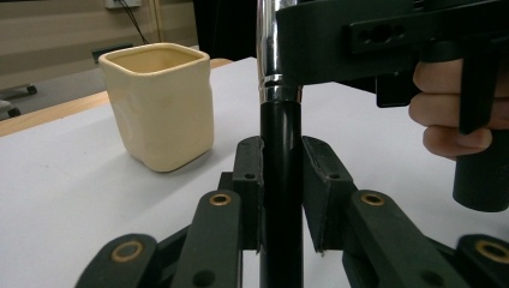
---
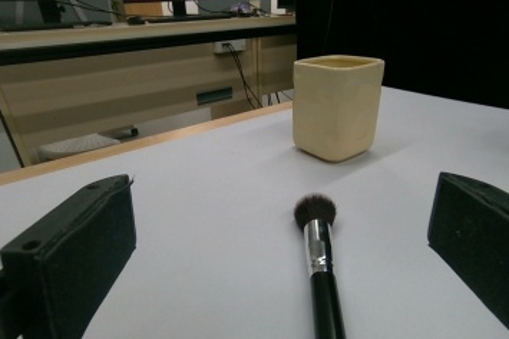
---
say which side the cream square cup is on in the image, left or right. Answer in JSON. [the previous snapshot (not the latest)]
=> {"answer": "left"}
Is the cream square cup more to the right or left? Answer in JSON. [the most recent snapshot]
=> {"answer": "right"}
